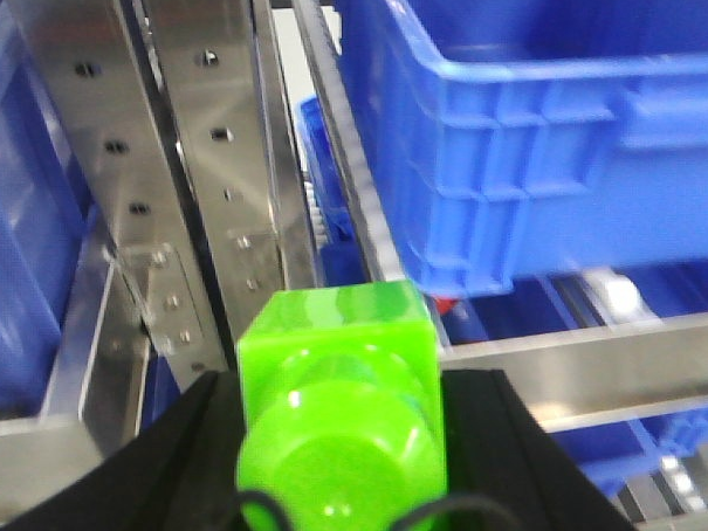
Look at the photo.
the bright green block seen at (336, 342) distance from viewpoint (centimeters): 9.7
range to the spot at (458, 426) (centimeters): 9.6
the spot at (47, 494) distance from viewpoint (centimeters): 36.0
the spot at (387, 184) camera range (centimeters): 44.8
viewer distance to the spot at (258, 445) (centimeters): 8.2
the spot at (173, 171) or the spot at (19, 8) in front: spot at (19, 8)
the spot at (431, 523) distance from lens (centimeters): 8.4
